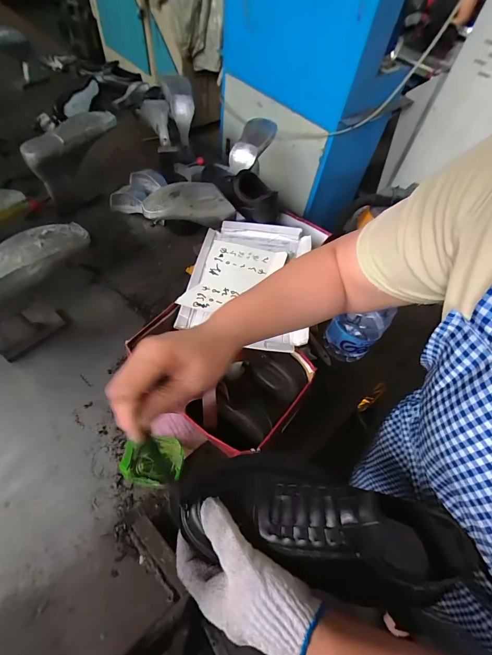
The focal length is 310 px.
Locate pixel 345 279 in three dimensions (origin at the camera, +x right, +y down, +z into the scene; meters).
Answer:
(0.119, -0.058, 0.373)

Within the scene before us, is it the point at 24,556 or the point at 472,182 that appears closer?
the point at 472,182

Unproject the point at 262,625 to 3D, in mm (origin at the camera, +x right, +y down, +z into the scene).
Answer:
(14, 240, 251)

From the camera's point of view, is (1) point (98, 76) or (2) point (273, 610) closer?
(2) point (273, 610)

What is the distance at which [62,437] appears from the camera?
22.88 inches

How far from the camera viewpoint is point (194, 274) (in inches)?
25.97

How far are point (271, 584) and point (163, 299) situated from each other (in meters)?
0.62

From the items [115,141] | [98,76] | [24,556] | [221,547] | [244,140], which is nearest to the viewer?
[221,547]

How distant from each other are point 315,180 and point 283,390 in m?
1.12

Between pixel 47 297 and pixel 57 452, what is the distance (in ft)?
1.16

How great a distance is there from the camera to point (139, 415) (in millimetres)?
241

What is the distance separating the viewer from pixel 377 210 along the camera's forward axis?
4.077ft

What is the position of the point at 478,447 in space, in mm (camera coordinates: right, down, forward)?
(170, 88, 228)

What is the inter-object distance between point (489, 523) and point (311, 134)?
1.44 m

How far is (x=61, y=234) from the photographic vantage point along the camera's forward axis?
587 mm

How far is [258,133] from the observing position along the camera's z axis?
0.89 metres

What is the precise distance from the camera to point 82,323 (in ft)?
2.28

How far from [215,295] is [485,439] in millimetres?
488

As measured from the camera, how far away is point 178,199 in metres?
0.69

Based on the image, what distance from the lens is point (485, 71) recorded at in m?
1.08

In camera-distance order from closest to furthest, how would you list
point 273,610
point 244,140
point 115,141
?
point 273,610, point 244,140, point 115,141

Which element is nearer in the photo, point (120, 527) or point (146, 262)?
point (120, 527)

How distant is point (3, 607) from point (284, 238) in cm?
82.2
